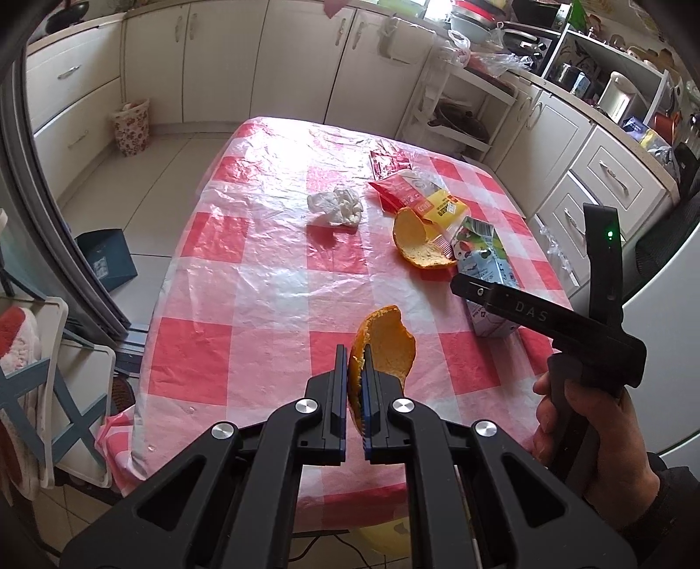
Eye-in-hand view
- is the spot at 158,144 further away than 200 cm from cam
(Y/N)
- N
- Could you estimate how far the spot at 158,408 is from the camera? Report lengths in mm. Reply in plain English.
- From the lens, the spot at 158,408 is about 121 mm away.
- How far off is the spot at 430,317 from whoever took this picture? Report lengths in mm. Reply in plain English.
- From where the picture was taken, the spot at 430,317 is about 226 mm away.
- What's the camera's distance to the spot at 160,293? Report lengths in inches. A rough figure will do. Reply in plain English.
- The spot at 160,293 lies at roughly 7 in from the camera.
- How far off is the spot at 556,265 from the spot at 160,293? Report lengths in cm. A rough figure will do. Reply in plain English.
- The actual distance between the spot at 160,293 and the spot at 556,265 is close to 99 cm.
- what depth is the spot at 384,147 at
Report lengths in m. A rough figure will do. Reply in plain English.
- From the viewpoint of this photo, the spot at 384,147 is 0.41 m away.
